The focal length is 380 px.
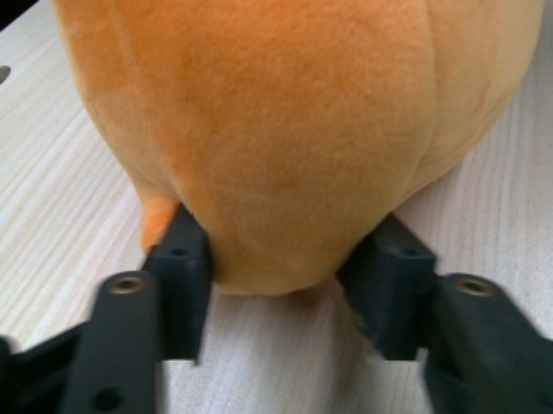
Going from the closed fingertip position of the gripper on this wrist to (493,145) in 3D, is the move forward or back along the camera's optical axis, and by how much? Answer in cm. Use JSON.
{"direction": "forward", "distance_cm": 2.8}

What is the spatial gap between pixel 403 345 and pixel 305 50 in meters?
0.06

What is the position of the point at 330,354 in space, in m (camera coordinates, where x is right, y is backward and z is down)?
(0.016, -0.111, 0.043)

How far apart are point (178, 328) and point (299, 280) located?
0.03 m

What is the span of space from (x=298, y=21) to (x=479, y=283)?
0.06 m

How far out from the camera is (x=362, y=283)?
0.09m

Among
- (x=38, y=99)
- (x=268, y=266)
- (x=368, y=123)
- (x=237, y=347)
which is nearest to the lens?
(x=368, y=123)

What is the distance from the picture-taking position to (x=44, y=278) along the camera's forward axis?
0.504ft

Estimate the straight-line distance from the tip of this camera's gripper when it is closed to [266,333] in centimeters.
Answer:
3.3

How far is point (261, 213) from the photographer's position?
0.247 ft

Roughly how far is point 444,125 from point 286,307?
0.07 metres

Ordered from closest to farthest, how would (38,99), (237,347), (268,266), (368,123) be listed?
(368,123) < (268,266) < (237,347) < (38,99)

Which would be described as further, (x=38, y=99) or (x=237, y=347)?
(x=38, y=99)

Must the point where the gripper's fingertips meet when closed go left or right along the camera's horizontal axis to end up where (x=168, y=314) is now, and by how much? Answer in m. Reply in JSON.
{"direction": "left", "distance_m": 0.022}

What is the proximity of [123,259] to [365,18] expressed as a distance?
0.414ft

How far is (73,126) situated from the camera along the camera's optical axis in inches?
8.70

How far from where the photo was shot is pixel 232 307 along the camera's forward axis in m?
0.13

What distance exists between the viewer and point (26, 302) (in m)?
0.15

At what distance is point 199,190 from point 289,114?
23 mm

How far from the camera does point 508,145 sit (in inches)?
5.52

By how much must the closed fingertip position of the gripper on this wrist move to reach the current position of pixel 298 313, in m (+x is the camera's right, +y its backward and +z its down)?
(0.006, -0.007, 0.026)

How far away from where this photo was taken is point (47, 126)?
229 millimetres

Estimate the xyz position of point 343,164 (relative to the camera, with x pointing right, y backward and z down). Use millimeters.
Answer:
(12, -67, -7)

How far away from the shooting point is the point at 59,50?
0.30 meters

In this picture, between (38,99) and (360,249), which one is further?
(38,99)

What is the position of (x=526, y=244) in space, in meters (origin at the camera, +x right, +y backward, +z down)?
(0.075, -0.118, 0.011)

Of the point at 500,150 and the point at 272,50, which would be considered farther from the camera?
the point at 500,150
